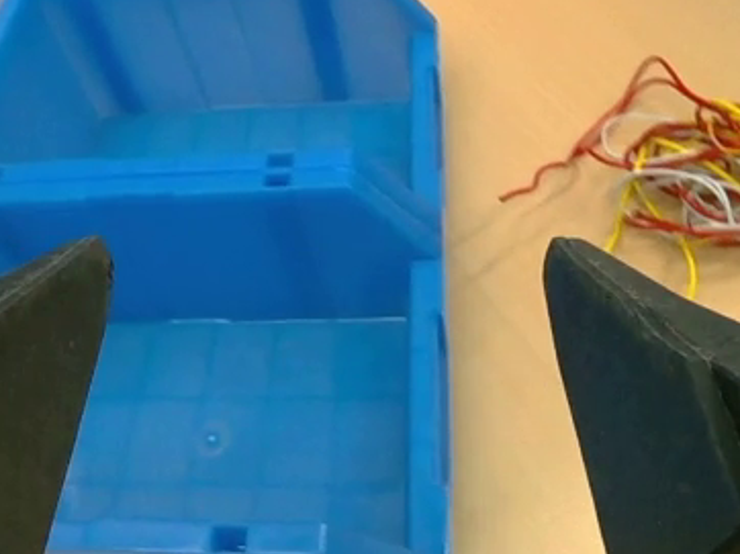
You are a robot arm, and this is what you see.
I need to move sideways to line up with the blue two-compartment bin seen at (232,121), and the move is 7.3 centimetres left.
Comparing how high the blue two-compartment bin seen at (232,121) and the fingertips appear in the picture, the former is higher.
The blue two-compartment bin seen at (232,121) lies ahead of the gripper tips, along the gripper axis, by 26.0 centimetres.
